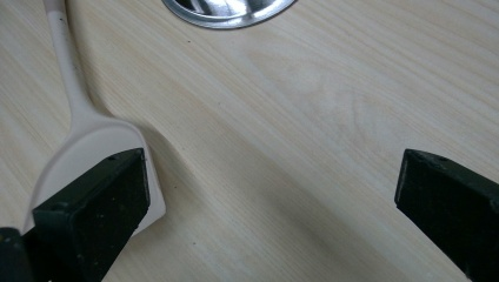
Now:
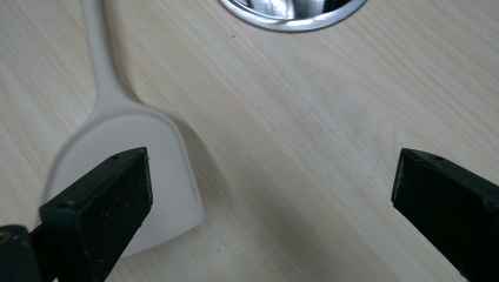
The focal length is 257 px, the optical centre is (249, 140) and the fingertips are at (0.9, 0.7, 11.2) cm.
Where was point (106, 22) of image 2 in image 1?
[78, 51]
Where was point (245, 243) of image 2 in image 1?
[218, 234]
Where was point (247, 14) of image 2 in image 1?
[199, 19]
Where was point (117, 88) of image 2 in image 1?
[88, 106]
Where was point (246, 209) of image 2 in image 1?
[216, 201]
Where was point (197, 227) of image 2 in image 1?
[171, 223]
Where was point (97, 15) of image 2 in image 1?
[66, 46]
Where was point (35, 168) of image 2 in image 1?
[26, 186]
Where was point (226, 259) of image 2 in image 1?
[202, 251]
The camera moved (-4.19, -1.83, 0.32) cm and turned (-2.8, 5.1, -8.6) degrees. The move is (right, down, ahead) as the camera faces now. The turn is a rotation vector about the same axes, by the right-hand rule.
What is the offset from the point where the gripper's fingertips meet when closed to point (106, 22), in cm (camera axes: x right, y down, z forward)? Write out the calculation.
Match in image 1: (78, 51)
Lens distortion: small
With the camera's turn undone = (78, 51) rotated by (2.8, -5.1, 8.6) degrees = (57, 2)
Disparity in x = 57 - 106 = -49 px
Pixels from centre = 57 - 249 = -192 px
Depth = (focal length * move right - pixels from centre * move ahead) / disparity = (257 * (-4.19) - (-192) * 0.32) / (-49) = (-1076.83 - (-61.44)) / (-49) = -1015.39 / (-49) = 20.7 cm
Right of the camera ~ -11.5 cm
Down from the camera ~ -9.7 cm
Offset = (right, down, depth) - fingertips = (-11.5, -9.7, 20.7) - (0.9, 0.7, 11.2) = (-12.4, -10.4, 9.5) cm
Between the fingers? no
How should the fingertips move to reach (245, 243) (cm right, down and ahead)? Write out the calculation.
Match in image 1: (218, 234)
Lens distortion: small
With the camera's turn undone = (218, 234) rotated by (2.8, -5.1, 8.6) degrees = (182, 214)
Disparity in x = 182 - 245 = -63 px
Pixels from centre = 182 - 249 = -67 px
Depth = (focal length * move right - pixels from centre * move ahead) / disparity = (257 * (-4.19) - (-67) * 0.32) / (-63) = (-1076.83 - (-21.44)) / (-63) = -1055.39 / (-63) = 16.8 cm
Right of the camera = (x - centre x) * depth / focal length = (245 - 249) * 16.8 / 257 = -0.3 cm
Down from the camera = (y - centre y) * depth / focal length = (243 - 140) * 16.8 / 257 = 6.7 cm
Offset = (right, down, depth) - fingertips = (-0.3, 6.7, 16.8) - (0.9, 0.7, 11.2) = (-1.2, 6.0, 5.6) cm
Between the fingers? no
